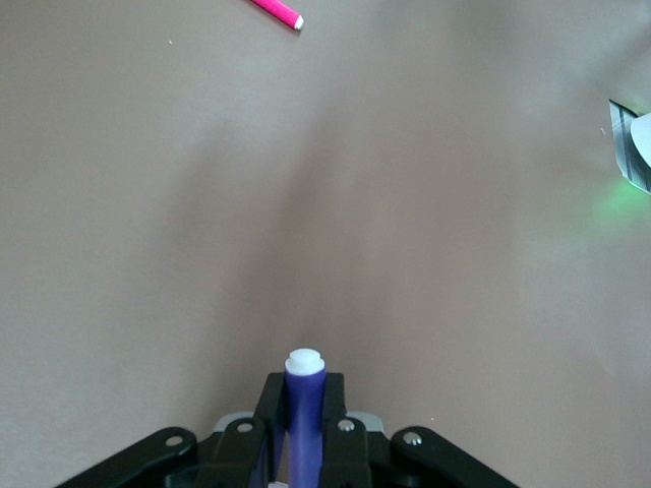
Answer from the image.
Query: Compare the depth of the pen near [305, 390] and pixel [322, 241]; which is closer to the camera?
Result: Of the pen near [305, 390] and pixel [322, 241], the camera is closer to the pen near [305, 390].
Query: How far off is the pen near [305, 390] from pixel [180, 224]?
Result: The straight-line distance between pixel [180, 224] and the pen near [305, 390] is 8.6 in.
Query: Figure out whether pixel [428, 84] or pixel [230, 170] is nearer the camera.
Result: Checking pixel [230, 170] against pixel [428, 84], the one with less depth is pixel [230, 170].
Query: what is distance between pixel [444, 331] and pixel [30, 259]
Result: Between pixel [444, 331] and pixel [30, 259], the distance is 13.2 in.
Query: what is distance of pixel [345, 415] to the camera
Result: Pixel [345, 415] appears at a camera distance of 5.0 in.
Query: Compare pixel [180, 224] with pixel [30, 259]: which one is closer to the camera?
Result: Of pixel [180, 224] and pixel [30, 259], the one in front from the camera's view is pixel [30, 259].
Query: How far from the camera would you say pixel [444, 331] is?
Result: The depth of pixel [444, 331] is 14.4 in.
